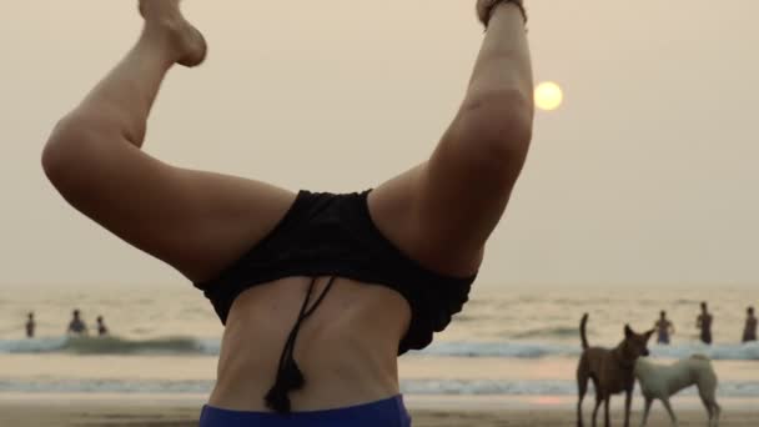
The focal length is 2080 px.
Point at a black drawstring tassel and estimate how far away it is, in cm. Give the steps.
Pixel: (287, 360)
Endpoints: (275, 411), (315, 279)
Span in the image = √((315 − 275)² + (411 − 279)²) = 138 px
Actual span ≈ 21.0 cm
Depth = focal length × actual span / span in the image = 2080 × 21.0 / 138 = 316.5 cm
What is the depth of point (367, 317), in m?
3.252
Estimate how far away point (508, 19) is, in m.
3.211
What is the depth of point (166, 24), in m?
3.431
